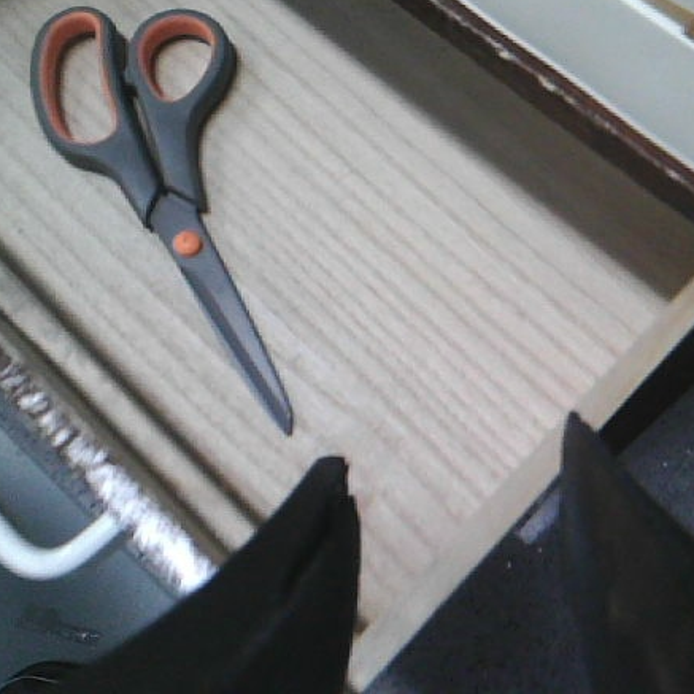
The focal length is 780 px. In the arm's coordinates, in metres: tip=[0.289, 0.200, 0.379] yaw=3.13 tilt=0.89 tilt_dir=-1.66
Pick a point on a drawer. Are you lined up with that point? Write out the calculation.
Drawer: pixel (458, 281)
Where the gripper would land if lowered straight down: (433, 608)
Offset right in the picture ~ 0.013 m
Offset up in the picture ~ 0.120 m
Picture right, in the arm's axes = (cos(yaw), sin(yaw)) = (cos(3.13), sin(3.13)) = (-1.000, 0.012)
Picture up, in the arm's axes = (-sin(yaw), cos(yaw)) = (-0.012, -1.000)
Move = offset right * picture right + offset up * picture up = 0.013 * (-1.000, 0.012) + 0.120 * (-0.012, -1.000) = (-0.014, -0.120) m
New position = tip + move = (0.289, 0.200) + (-0.014, -0.120) = (0.275, 0.080) m
Length of the move = sqrt((-0.014)**2 + (-0.120)**2) = 0.121 m
Lined up (within 0.02 m)? 0.121 >= 0.02, so no
